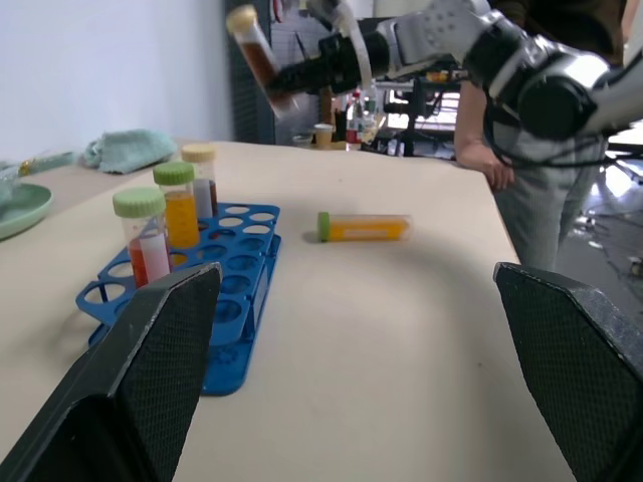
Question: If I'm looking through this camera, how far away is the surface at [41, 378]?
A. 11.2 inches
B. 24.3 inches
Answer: A

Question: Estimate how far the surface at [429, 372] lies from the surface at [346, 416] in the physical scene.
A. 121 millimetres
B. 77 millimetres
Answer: B

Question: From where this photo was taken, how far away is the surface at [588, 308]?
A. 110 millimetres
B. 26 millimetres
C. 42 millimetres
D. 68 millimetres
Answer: D

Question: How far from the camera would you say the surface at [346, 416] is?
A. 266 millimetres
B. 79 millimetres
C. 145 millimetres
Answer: A

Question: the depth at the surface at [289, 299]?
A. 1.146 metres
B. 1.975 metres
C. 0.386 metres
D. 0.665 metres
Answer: C

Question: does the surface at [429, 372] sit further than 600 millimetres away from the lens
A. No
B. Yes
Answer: A

